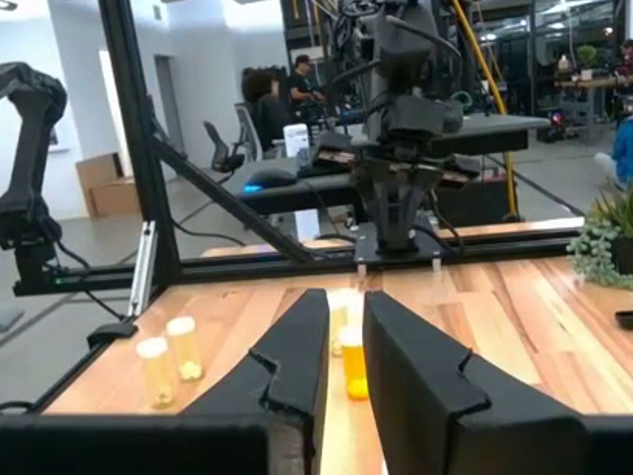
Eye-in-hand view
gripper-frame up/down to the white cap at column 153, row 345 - down by 218 millimetres
